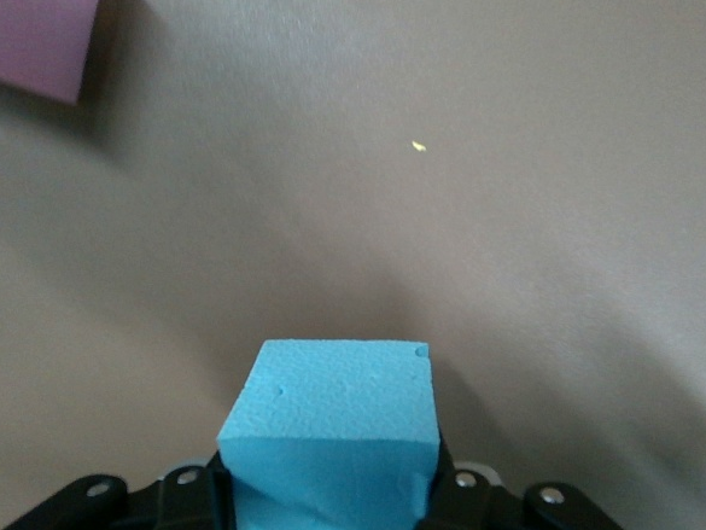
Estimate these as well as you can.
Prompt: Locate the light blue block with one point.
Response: column 331, row 434

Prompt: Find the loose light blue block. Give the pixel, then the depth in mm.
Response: Not in the image.

